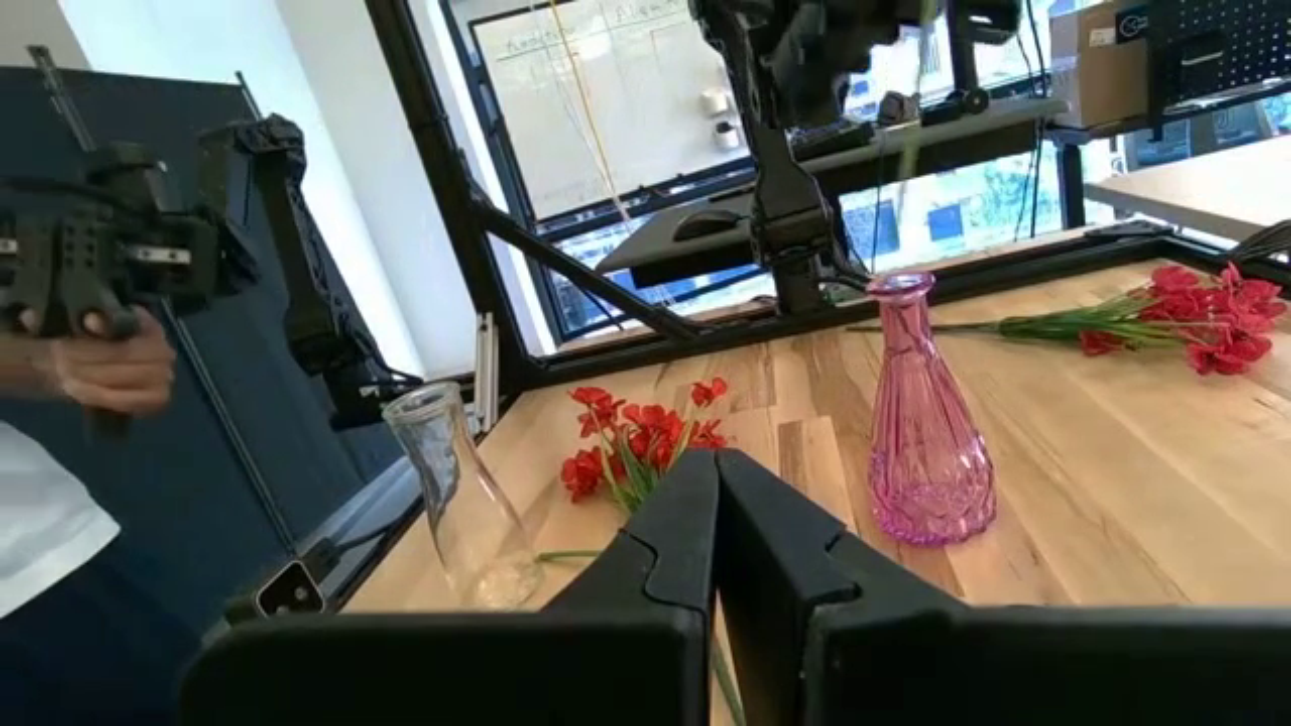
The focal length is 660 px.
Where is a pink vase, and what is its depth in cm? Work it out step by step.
Pixel: (930, 462)
Endpoints: (913, 273), (937, 544)
Apparent size = √((937 - 913)² + (544 - 273)²) = 272 px
Real size ≈ 15.1 cm
Depth = focal length × real size / apparent size = 660 × 15.1 / 272 = 36.6 cm
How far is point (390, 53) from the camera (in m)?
0.697
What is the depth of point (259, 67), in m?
2.780
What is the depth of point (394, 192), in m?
3.333
